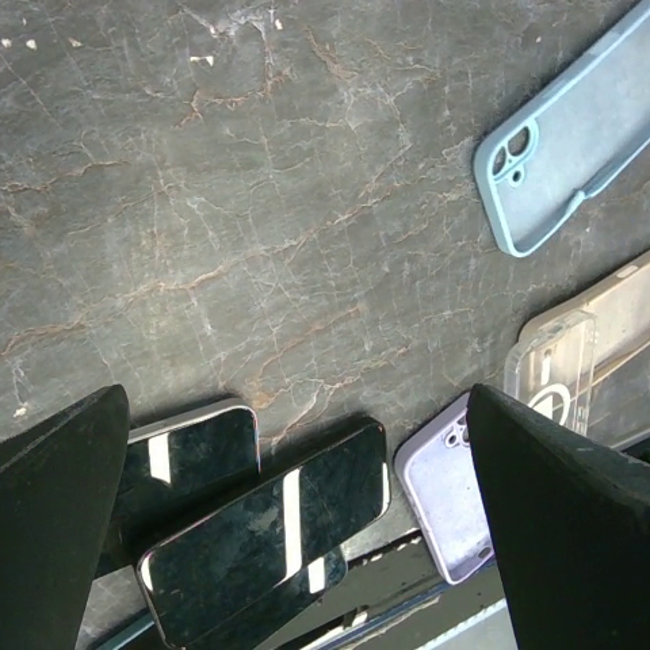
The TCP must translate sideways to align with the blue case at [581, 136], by 6.4 inches right.
